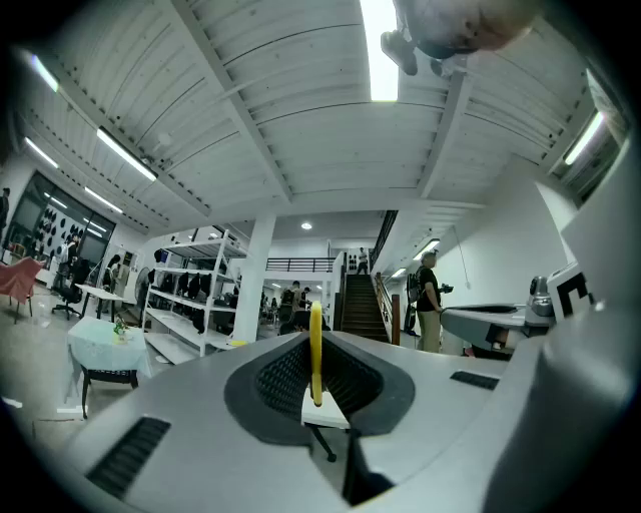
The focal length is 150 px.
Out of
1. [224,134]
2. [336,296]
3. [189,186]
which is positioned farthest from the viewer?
[336,296]

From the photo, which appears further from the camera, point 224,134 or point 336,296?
point 336,296

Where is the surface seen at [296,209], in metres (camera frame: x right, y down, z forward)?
(-0.338, -0.747, 2.333)

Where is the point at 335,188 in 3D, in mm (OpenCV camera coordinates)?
(258, -1042, 2194)

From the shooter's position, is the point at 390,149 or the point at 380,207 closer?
the point at 390,149

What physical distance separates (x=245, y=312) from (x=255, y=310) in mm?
162

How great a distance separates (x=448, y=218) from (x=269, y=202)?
136.02 inches

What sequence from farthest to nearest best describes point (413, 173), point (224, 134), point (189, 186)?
point (189, 186) > point (413, 173) > point (224, 134)

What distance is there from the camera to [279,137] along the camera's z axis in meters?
1.433

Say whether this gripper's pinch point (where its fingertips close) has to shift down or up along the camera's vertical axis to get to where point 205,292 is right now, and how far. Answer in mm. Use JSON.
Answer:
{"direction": "down", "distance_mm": 358}

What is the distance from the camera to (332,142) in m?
1.478

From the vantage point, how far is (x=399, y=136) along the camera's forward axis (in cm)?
127.6

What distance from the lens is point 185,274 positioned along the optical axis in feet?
5.396

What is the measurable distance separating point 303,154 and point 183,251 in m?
2.619

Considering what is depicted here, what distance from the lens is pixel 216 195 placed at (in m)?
2.383

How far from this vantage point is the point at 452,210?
222.4 cm

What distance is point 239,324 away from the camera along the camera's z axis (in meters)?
1.765

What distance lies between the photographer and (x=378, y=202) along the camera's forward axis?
6.734ft

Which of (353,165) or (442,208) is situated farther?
(442,208)

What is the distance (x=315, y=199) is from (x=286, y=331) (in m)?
1.864

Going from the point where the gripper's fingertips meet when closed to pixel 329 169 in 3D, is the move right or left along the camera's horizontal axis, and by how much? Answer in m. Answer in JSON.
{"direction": "right", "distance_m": 0.137}

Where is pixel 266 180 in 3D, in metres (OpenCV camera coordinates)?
(-0.778, -1.155, 2.093)

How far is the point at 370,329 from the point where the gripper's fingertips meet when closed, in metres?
4.324

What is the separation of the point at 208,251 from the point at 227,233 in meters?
0.744

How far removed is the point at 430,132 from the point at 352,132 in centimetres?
86.5

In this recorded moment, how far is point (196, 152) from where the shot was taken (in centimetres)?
148.8

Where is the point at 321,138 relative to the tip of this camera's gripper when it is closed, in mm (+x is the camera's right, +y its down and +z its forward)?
(24, -1375, 1330)
